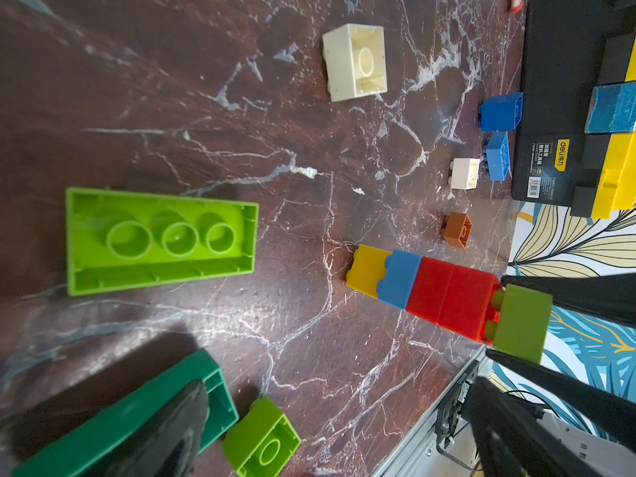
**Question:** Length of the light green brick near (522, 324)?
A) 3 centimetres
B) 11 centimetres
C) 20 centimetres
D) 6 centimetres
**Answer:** A

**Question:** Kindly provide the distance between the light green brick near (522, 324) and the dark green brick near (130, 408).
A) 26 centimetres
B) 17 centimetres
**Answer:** B

